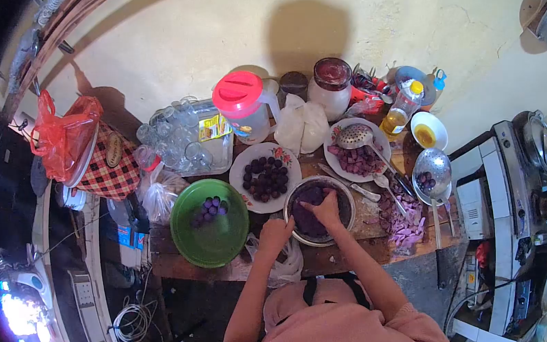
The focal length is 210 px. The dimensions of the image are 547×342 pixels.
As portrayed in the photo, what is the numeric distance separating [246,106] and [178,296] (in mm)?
1320

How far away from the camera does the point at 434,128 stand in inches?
22.83

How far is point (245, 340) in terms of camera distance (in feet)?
1.019

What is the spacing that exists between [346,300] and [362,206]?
28.9 cm

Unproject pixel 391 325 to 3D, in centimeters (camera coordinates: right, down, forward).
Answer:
(17.7, 24.6, 22.9)

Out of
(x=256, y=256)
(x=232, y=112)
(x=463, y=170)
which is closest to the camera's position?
(x=256, y=256)

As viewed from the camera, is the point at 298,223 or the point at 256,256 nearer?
the point at 256,256

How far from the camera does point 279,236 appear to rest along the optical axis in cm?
45.8

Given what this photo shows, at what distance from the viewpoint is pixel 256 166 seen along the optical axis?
0.638 m

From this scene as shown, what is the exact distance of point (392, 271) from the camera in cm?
113.5

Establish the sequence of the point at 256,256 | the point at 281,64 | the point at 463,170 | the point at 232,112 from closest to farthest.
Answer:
the point at 256,256 < the point at 232,112 < the point at 281,64 < the point at 463,170

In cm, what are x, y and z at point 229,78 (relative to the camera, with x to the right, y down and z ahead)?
(-11.6, -23.1, 49.0)

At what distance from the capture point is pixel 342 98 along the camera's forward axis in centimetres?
59.6

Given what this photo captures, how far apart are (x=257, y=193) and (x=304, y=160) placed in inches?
6.99

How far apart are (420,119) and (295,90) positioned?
44.5 cm

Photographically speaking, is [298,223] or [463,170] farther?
[463,170]

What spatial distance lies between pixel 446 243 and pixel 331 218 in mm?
451

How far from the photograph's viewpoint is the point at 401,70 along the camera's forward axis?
514 mm

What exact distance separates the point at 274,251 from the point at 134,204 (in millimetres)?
645

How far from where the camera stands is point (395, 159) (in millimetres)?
602

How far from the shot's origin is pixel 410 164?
585 millimetres

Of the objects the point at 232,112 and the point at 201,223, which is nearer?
the point at 232,112

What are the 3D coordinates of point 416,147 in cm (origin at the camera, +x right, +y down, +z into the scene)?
(47.7, -8.6, 59.4)
